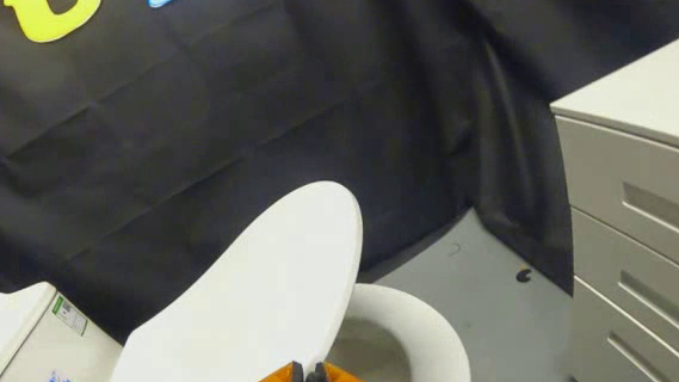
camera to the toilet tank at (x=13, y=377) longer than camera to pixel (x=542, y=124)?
No.
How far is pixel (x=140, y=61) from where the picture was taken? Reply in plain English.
Roughly 93.5 centimeters from the viewpoint.
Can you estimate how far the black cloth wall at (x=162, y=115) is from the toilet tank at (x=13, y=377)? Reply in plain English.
Around 85.6 centimeters.
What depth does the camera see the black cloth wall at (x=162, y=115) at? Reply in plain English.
The depth is 96.9 centimeters.
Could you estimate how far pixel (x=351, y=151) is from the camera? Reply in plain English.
Somewhere near 111.8 centimeters.
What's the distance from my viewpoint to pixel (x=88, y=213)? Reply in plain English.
Roughly 93.4 centimeters.
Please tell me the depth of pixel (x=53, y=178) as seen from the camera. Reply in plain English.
About 88.6 centimeters.
